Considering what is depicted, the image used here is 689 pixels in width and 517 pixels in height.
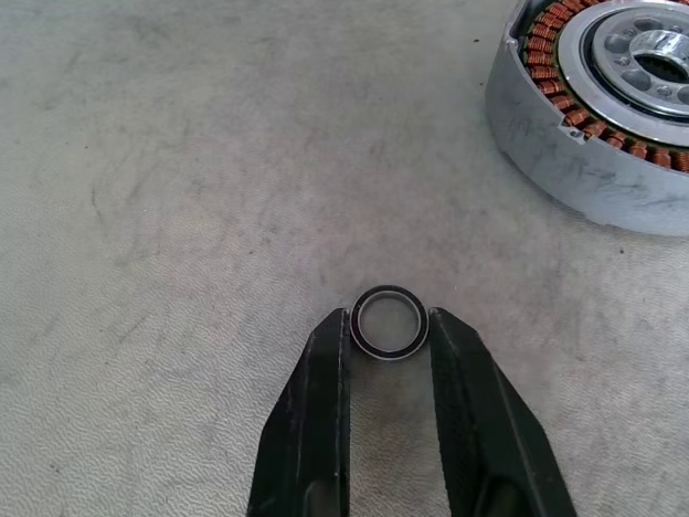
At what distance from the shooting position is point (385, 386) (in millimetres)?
103

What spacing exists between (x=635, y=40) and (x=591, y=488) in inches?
4.68

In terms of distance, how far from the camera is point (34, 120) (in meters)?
0.143

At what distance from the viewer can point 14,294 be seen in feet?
0.372

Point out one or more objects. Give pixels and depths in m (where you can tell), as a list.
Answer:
- silver hub (611, 106): 0.113 m
- small dark ring (388, 291)

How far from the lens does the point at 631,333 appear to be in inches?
4.21

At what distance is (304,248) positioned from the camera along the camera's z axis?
119mm

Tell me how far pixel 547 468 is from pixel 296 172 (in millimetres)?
98

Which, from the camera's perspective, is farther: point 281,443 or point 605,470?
point 605,470

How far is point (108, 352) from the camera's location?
0.106 metres

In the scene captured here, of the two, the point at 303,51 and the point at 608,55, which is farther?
the point at 303,51

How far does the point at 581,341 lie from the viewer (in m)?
0.106

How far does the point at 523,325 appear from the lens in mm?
108

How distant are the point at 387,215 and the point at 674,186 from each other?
2.72 inches

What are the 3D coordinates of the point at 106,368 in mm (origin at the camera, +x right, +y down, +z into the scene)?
(-57, 26, 105)

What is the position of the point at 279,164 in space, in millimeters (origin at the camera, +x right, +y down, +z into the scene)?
(-20, -29, 133)

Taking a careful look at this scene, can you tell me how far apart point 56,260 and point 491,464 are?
0.386 feet

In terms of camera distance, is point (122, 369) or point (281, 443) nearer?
point (281, 443)
